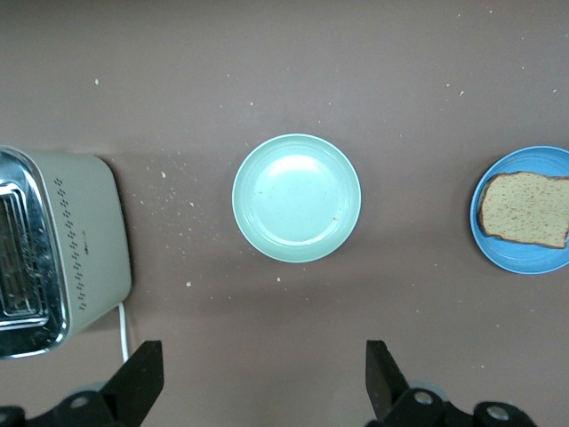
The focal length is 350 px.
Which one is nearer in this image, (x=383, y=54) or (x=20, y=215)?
(x=20, y=215)

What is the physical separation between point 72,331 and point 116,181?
0.791 ft

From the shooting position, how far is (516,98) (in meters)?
0.520

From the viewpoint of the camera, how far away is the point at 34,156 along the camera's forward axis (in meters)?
0.391

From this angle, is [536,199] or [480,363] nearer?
[536,199]

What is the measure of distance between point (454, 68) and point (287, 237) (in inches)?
14.27

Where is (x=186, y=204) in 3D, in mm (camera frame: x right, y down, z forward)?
(-163, -21, 555)

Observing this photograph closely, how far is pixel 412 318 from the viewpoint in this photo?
1.862ft

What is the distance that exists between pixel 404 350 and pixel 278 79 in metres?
0.485

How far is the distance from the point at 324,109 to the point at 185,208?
0.883ft

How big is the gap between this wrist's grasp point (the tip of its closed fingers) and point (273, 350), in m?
0.448

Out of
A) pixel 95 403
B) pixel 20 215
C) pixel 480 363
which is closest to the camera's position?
pixel 95 403

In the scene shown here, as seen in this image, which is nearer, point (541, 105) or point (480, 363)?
point (541, 105)

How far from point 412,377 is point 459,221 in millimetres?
274

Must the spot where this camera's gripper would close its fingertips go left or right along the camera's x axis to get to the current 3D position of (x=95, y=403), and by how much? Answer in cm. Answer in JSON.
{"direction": "left", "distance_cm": 4.7}

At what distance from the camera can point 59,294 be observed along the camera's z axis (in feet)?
1.286

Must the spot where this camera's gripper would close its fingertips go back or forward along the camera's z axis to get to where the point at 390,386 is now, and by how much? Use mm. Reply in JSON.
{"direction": "back", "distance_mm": 50}

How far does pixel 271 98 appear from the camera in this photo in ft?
1.740

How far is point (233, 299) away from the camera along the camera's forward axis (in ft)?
1.878

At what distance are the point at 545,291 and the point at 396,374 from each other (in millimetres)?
584

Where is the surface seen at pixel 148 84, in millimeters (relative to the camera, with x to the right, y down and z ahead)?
(-215, -207, 533)

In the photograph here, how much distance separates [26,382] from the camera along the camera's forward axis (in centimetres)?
60.2

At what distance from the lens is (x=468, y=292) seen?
0.559 m

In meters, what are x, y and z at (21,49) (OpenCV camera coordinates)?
(-0.412, -0.261, 0.531)

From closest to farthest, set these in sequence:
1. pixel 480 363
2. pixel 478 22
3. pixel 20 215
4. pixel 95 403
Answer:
pixel 95 403 < pixel 20 215 < pixel 478 22 < pixel 480 363

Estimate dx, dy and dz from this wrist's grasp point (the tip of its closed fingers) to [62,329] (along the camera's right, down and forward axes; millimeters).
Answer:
(-252, 69, 234)

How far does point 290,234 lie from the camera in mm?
549
